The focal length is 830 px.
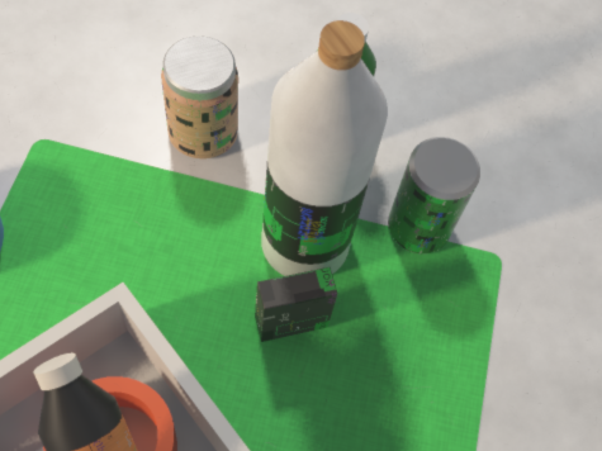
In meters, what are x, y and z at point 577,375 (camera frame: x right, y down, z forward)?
(0.266, 0.145, 0.782)

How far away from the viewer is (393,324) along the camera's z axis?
792 mm

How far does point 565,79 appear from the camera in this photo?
946mm

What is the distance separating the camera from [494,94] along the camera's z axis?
0.928 m

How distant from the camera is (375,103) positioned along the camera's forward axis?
0.597 meters

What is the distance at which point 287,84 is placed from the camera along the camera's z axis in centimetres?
60.1

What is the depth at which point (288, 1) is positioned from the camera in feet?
3.169

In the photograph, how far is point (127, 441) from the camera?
1.994 feet

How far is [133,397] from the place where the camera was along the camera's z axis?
696 millimetres

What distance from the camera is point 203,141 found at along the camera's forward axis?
82.4cm
